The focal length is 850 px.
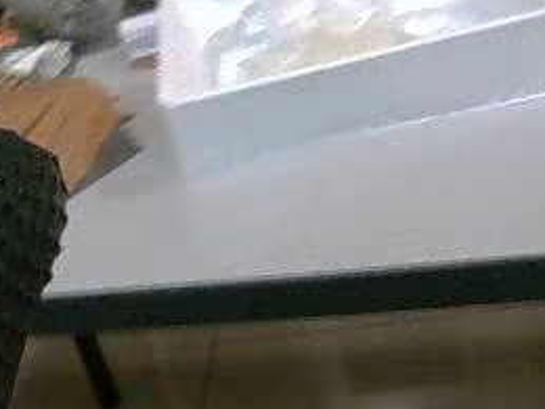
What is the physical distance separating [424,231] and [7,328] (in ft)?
0.66

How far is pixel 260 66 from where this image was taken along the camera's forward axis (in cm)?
36.3

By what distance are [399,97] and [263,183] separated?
2.43 inches

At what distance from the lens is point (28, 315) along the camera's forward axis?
0.301 ft

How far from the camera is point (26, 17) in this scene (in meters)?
0.42

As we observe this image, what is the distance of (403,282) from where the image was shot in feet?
0.87

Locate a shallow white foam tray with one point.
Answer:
(349,45)

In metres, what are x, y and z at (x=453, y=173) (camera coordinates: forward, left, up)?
(0.299, -0.064, 0.011)

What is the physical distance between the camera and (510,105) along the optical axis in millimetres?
326

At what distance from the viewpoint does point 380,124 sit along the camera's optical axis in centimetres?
33.0

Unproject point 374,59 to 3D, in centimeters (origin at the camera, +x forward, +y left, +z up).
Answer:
(31.0, -3.8, 5.3)

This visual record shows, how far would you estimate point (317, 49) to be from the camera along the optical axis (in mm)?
358

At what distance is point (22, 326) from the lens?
0.295 feet
